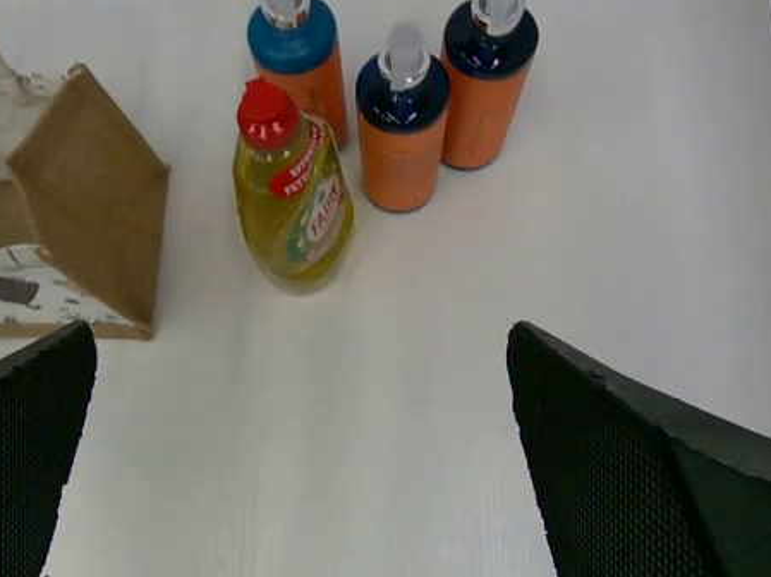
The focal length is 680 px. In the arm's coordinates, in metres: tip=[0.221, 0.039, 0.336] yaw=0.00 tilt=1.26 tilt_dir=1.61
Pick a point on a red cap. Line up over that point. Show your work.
Red cap: pixel (270, 117)
Spot straight below the gripper: (352, 451)
Gap right in the picture ≈ -0.028 m
Gap up in the picture ≈ 0.132 m
Picture right, in the arm's axes = (cos(yaw), sin(yaw)) = (cos(0.00), sin(0.00)) = (1.000, 0.000)
Picture up, in the arm's axes = (-sin(yaw), cos(yaw)) = (0.000, 1.000)
Move = gap right × picture right + gap up × picture up = -0.028 × (1.000, 0.000) + 0.132 × (0.000, 1.000) = (-0.028, 0.132) m
Target = tip + move = (0.221, 0.039) + (-0.028, 0.132) = (0.193, 0.171) m
Length of the move = √((-0.028)² + 0.132²) = 0.135 m
Lined up already (within 0.02 m)? 0.135 ≥ 0.02, so no
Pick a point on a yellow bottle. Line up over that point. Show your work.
Yellow bottle: pixel (297, 215)
Spot straight below the gripper: (352, 451)
Gap right in the picture ≈ -0.023 m
Gap up in the picture ≈ 0.116 m
Picture right, in the arm's axes = (cos(yaw), sin(yaw)) = (cos(0.00), sin(0.00)) = (1.000, 0.000)
Picture up, in the arm's axes = (-sin(yaw), cos(yaw)) = (0.000, 1.000)
Move = gap right × picture right + gap up × picture up = -0.023 × (1.000, 0.000) + 0.116 × (0.000, 1.000) = (-0.023, 0.116) m
Target = tip + move = (0.221, 0.039) + (-0.023, 0.116) = (0.198, 0.155) m
Length of the move = √((-0.023)² + 0.116²) = 0.118 m
Lined up already (within 0.02 m)? 0.118 ≥ 0.02, so no
